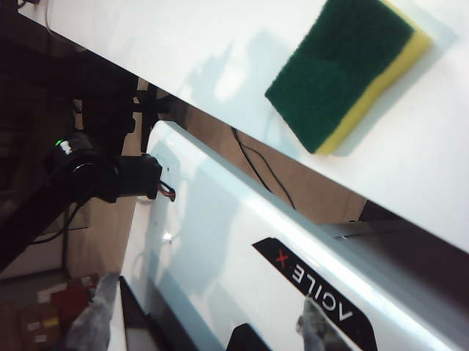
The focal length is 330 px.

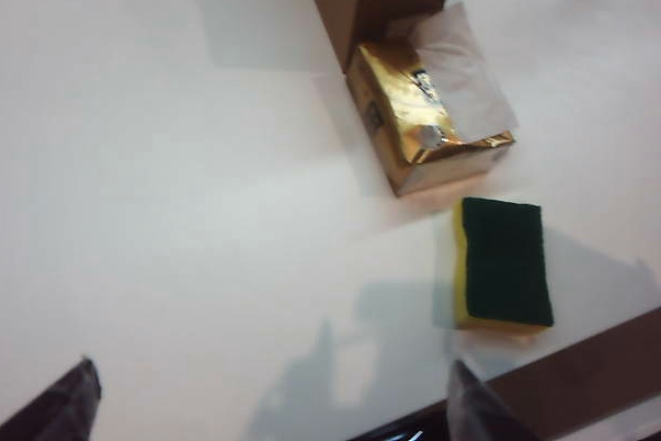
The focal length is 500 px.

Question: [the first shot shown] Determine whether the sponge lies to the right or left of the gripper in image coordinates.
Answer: Right

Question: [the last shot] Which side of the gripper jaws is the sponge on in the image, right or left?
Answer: Right

